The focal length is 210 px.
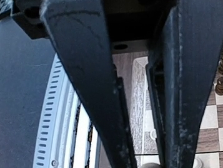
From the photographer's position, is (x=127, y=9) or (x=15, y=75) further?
(x=15, y=75)

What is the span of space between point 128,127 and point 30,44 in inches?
19.43

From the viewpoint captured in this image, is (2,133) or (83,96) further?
(2,133)

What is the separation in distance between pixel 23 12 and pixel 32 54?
0.44 meters

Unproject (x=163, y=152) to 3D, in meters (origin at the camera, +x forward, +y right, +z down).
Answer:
(0.087, 0.022, 0.030)

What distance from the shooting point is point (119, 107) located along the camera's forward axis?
6.3 cm

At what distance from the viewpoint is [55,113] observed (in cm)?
36.9

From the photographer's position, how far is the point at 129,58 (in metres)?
0.35

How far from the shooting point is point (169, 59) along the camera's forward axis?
66 millimetres

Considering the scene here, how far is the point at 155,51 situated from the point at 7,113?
1.387ft

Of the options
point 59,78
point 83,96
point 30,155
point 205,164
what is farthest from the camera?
point 59,78

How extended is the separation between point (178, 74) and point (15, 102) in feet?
1.43

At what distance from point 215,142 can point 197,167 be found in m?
0.04

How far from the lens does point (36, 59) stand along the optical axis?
1.513 ft

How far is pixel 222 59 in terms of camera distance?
0.23 m

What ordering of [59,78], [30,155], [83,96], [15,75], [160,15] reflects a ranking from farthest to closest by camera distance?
[15,75] > [59,78] > [30,155] > [160,15] > [83,96]

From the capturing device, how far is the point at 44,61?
0.44 m

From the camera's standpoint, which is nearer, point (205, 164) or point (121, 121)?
point (121, 121)

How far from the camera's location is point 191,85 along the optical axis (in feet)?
0.20

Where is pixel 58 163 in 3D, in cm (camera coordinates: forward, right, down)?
(32.3, -9.0, 12.7)

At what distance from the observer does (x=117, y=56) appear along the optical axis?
36.7 cm

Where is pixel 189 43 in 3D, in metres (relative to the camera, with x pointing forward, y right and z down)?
(0.059, 0.023, -0.012)

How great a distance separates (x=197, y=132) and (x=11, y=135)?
1.374 feet
